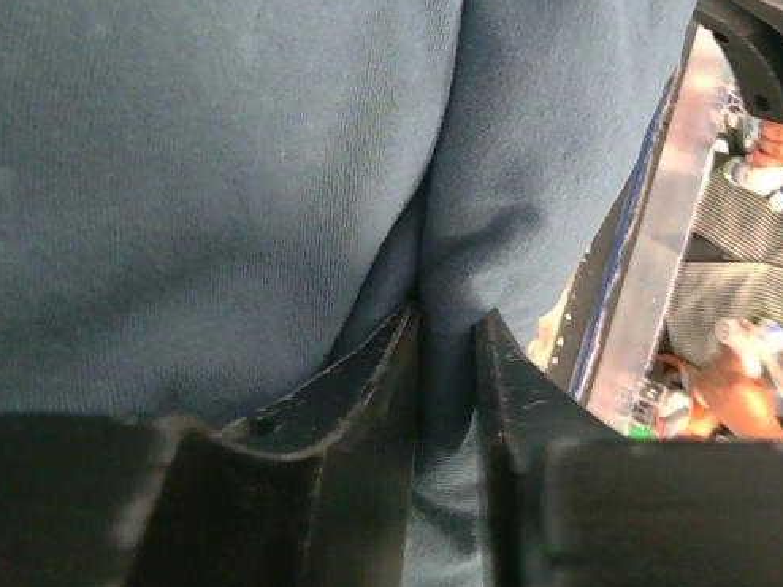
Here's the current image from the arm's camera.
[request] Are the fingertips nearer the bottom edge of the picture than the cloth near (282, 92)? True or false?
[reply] true
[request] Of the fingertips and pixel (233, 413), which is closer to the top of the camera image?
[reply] the fingertips
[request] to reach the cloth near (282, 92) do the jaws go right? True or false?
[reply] false
